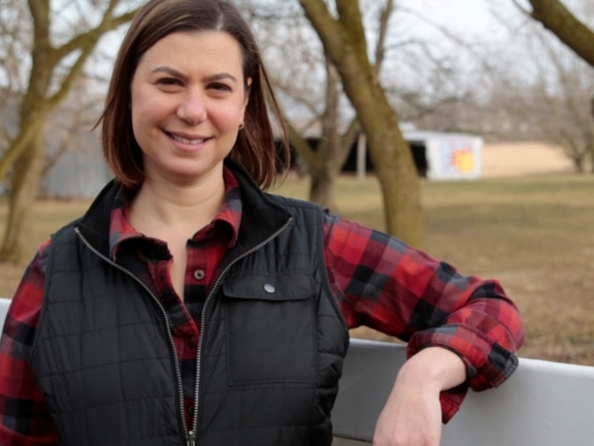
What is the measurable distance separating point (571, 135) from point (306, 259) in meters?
62.0

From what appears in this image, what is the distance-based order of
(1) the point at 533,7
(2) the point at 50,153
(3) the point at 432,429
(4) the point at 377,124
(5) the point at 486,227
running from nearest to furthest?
(3) the point at 432,429 → (1) the point at 533,7 → (4) the point at 377,124 → (5) the point at 486,227 → (2) the point at 50,153

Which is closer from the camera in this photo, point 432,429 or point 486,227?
point 432,429

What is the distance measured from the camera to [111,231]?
1836 mm

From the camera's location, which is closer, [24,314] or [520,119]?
[24,314]

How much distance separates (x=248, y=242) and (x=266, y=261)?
0.04 metres

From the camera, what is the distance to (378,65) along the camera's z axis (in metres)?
20.0

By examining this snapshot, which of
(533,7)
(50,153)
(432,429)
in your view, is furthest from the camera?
(50,153)

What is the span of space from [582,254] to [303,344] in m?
19.5

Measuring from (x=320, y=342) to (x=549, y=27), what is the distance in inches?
231

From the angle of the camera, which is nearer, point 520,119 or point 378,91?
point 378,91

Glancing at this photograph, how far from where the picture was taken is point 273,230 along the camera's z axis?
1.83m

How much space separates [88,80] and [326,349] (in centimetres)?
2216

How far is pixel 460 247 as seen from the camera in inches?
867

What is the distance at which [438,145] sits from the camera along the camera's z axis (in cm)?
6855

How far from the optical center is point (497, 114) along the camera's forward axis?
39.8m

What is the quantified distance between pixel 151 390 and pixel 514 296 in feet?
42.9

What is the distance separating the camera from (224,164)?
2.02 metres

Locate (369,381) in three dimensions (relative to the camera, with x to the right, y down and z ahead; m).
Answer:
(0.12, 0.27, 1.99)

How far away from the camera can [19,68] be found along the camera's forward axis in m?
24.4

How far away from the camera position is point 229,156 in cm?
207

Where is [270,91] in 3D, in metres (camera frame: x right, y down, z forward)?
(-0.05, -0.23, 2.04)

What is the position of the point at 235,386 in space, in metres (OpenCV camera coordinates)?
(-0.09, 0.24, 1.71)
